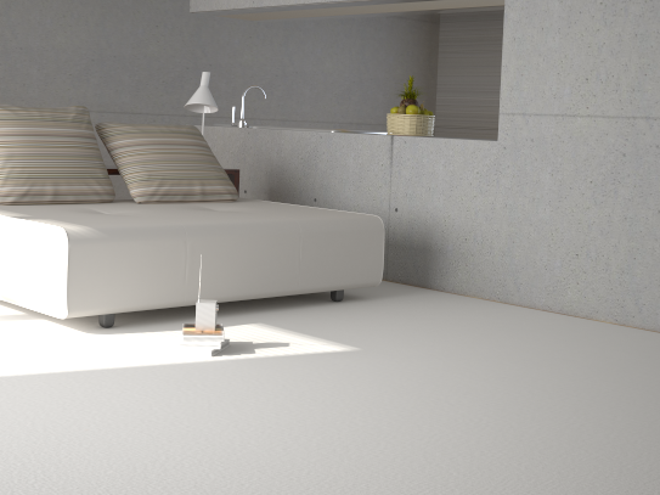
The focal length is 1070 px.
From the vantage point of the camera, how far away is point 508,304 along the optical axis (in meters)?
6.67

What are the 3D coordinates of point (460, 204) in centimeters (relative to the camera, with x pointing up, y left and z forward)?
(28, -85, 697)

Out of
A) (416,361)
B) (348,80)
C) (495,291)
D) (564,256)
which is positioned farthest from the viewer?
(348,80)

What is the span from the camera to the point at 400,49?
1209 centimetres

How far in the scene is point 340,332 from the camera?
5592 millimetres

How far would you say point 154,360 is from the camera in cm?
482

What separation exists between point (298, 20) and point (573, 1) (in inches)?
139

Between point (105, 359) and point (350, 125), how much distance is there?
724 cm

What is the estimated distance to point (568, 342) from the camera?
5531 millimetres

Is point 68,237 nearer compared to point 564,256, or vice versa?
point 68,237

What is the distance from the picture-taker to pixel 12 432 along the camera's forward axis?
369cm

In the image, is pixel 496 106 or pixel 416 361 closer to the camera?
pixel 416 361

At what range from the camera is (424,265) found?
723cm

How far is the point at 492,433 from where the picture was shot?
12.6 feet

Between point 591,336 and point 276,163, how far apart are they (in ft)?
11.2

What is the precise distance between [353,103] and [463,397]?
7.70 meters

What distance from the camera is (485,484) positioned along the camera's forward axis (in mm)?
3285

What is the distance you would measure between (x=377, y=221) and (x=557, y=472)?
332 centimetres

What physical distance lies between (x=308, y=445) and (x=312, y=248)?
2.69 metres

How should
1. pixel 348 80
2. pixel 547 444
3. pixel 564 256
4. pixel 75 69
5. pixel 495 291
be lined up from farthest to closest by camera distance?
pixel 348 80, pixel 75 69, pixel 495 291, pixel 564 256, pixel 547 444

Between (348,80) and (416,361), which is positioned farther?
(348,80)

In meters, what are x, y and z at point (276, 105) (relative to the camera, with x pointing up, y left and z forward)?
(1.46, 0.54, 11.01)

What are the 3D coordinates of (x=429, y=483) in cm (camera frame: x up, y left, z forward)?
(-71, -30, 328)
